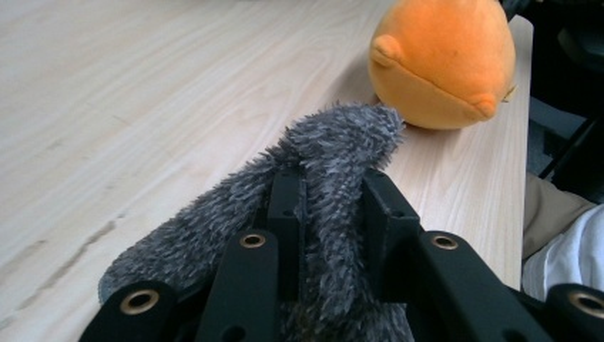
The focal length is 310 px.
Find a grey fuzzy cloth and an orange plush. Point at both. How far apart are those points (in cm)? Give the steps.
Grey fuzzy cloth: at (342, 140), depth ≈ 10.1 cm
Orange plush: at (443, 53), depth ≈ 22.9 cm
Gap across the image ≈ 12.0 cm
Depth gap = 22.9 - 10.1 = 12.8 cm
Distance = sqrt(gap across the image^2 + depth gap^2) = sqrt(12.0^2 + 12.8^2) = 17.5 cm
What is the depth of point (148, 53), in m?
0.30
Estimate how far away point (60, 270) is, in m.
0.18
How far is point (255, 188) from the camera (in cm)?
10.0
